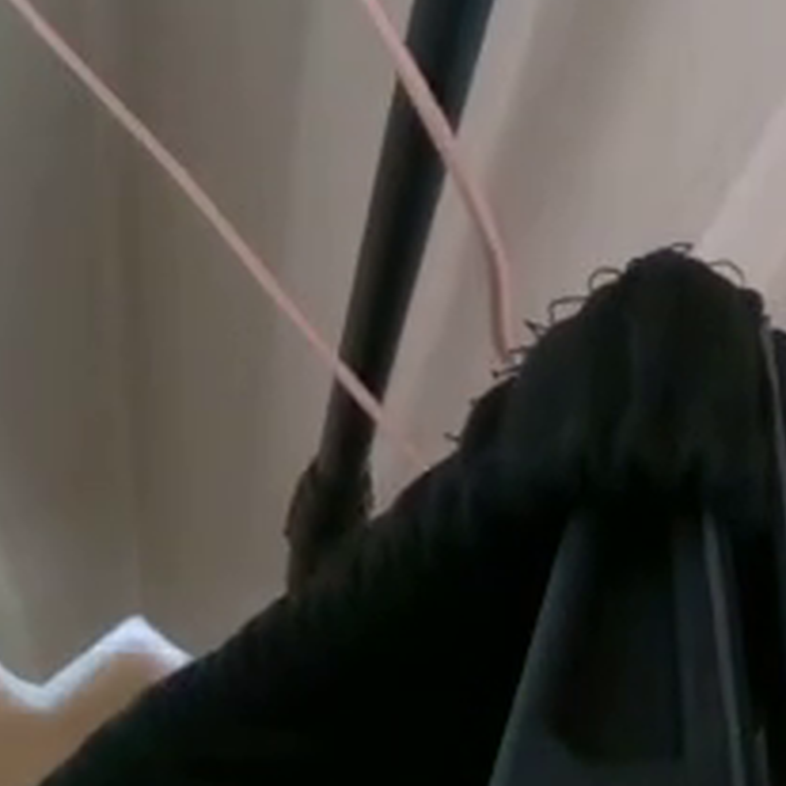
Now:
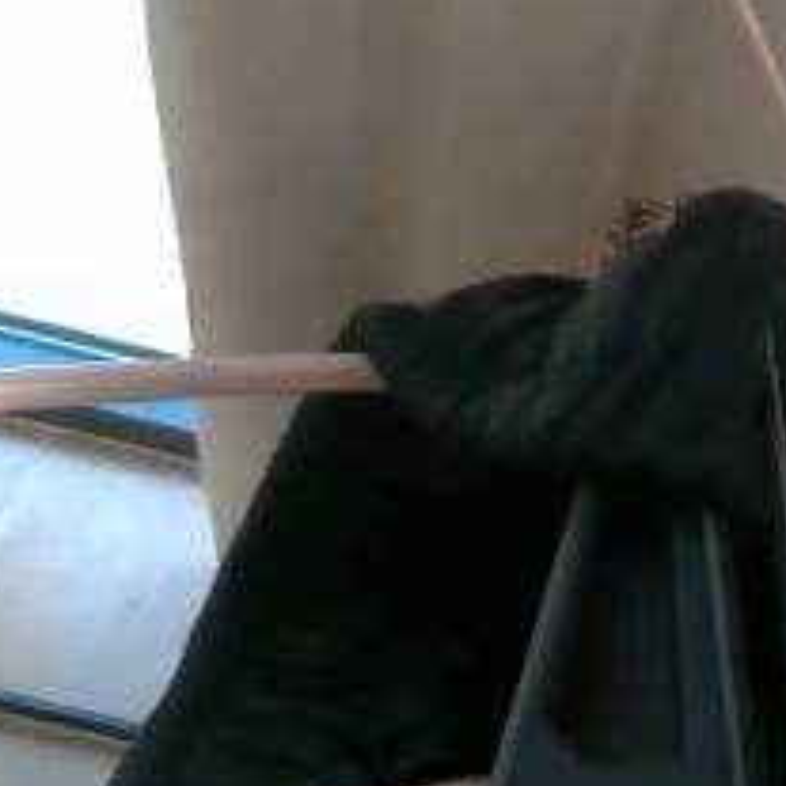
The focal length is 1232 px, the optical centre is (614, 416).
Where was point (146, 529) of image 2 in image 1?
out of view
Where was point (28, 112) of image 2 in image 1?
out of view
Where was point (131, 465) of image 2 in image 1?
out of view
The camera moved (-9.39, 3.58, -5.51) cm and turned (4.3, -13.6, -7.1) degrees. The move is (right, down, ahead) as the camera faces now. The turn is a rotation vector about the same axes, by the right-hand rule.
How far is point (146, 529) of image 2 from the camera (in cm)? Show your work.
In image 1: out of view, so can't triangulate
Estimated depth: about 135.7 cm
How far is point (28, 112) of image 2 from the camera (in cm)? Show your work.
In image 1: out of view, so can't triangulate
Estimated depth: about 114.5 cm
